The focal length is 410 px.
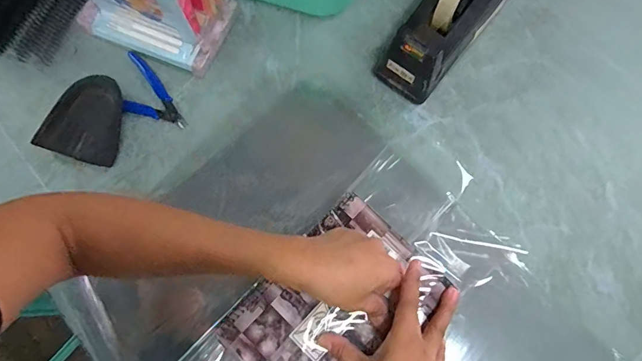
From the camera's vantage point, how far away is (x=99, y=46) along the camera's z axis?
0.568 m

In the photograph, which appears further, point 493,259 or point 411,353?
point 493,259

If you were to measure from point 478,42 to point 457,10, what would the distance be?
99 millimetres

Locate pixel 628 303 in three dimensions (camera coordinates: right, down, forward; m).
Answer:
(0.345, 0.139, 0.472)

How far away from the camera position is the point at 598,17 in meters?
0.605

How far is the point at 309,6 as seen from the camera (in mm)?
558

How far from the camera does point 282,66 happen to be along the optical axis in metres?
0.561

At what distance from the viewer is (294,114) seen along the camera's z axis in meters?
0.531

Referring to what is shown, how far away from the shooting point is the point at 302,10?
571 millimetres

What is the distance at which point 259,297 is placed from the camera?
40.7 centimetres

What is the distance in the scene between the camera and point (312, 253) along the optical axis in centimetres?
34.2

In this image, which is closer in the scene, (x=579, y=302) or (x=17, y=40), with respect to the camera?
(x=579, y=302)

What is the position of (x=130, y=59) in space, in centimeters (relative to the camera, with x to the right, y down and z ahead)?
(-26.1, -16.5, 56.3)

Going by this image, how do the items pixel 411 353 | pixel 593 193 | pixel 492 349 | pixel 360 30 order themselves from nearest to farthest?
1. pixel 411 353
2. pixel 492 349
3. pixel 593 193
4. pixel 360 30

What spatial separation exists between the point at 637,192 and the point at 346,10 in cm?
43.4

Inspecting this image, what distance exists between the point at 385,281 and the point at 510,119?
31.0 centimetres

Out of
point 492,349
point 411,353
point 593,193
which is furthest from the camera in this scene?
point 593,193

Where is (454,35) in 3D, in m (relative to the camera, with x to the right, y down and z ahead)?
(0.155, -0.168, 0.496)

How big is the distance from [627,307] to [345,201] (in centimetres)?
34.1

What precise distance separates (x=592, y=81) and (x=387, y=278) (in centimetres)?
42.3

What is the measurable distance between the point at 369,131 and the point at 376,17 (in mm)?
172

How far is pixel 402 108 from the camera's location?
539 mm
